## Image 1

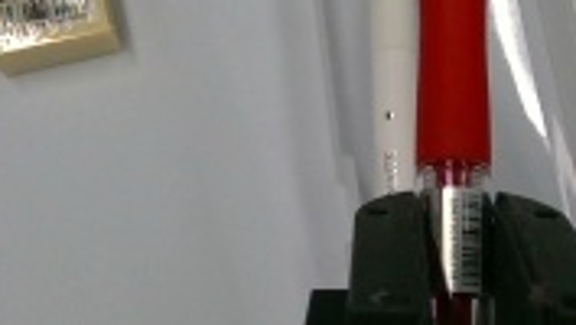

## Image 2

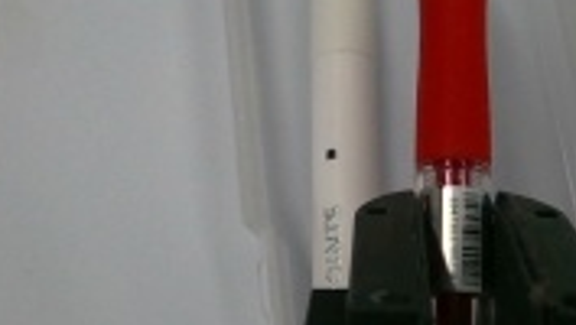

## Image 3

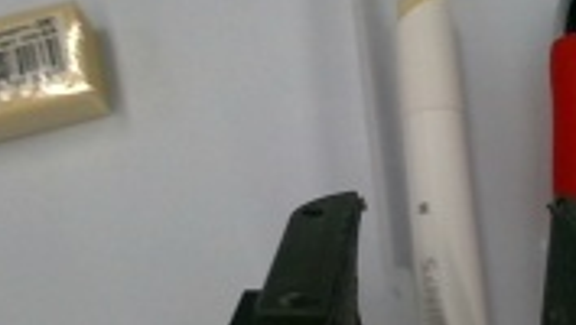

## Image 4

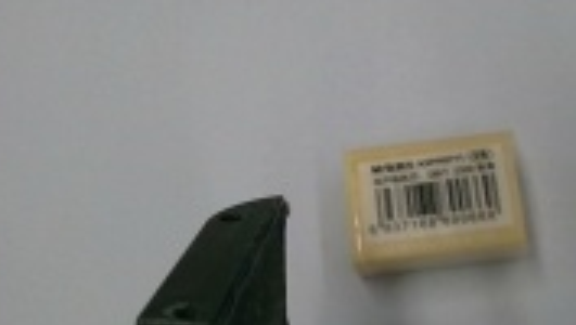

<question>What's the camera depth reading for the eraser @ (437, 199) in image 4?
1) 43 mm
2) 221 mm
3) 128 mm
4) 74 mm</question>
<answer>3</answer>
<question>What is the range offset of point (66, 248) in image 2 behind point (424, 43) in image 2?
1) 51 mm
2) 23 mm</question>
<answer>1</answer>
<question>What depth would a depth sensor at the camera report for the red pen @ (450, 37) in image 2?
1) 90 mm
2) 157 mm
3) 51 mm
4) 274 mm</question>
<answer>1</answer>
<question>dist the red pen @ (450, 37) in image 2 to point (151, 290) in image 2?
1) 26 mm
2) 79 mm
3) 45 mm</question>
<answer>2</answer>
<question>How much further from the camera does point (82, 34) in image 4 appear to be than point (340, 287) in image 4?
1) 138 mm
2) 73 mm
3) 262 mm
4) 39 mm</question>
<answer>4</answer>
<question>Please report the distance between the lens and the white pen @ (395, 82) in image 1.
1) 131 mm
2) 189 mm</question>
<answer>2</answer>
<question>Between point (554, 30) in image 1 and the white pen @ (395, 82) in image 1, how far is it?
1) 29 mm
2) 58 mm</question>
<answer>2</answer>
